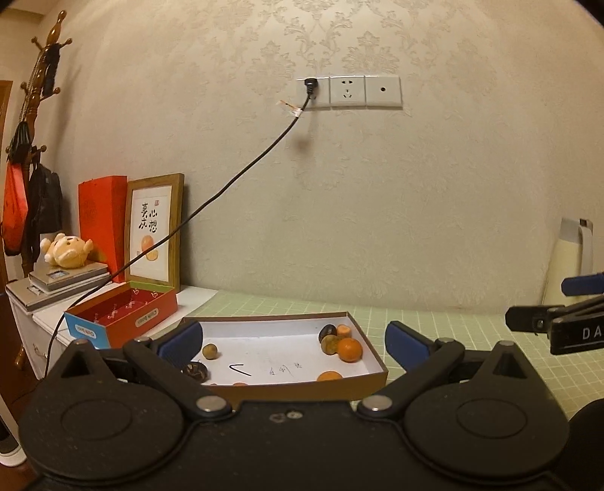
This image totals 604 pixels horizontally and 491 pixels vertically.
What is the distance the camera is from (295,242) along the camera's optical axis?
0.723 m

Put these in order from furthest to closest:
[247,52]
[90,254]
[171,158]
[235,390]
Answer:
1. [90,254]
2. [171,158]
3. [247,52]
4. [235,390]

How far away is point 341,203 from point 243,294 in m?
0.348

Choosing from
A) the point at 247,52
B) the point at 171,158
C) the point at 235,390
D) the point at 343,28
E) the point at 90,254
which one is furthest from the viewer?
the point at 90,254

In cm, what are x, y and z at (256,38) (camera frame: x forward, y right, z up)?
(62.5, -11.5, 62.4)

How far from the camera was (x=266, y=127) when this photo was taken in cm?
67.7

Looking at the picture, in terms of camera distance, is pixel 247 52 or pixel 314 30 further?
pixel 247 52

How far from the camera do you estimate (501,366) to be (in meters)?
0.075

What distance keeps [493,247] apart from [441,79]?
0.432 metres

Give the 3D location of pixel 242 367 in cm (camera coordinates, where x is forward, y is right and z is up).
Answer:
(43.6, -8.9, -18.5)

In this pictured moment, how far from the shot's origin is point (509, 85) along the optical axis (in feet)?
1.504

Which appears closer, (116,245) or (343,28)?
(343,28)

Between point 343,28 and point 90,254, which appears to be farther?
point 90,254

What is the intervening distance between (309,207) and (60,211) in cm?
117.0

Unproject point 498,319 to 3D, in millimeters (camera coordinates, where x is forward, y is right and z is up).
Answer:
(546, 494, -156)

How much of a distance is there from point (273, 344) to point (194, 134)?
632 millimetres

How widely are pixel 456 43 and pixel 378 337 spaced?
75.1 centimetres

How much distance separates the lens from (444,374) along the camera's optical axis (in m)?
0.074

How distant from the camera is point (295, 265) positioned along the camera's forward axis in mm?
736

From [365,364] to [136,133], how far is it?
0.991m

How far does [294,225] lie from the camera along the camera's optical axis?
71.4 centimetres

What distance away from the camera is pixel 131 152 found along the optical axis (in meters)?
0.833

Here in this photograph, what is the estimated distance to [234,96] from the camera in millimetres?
682
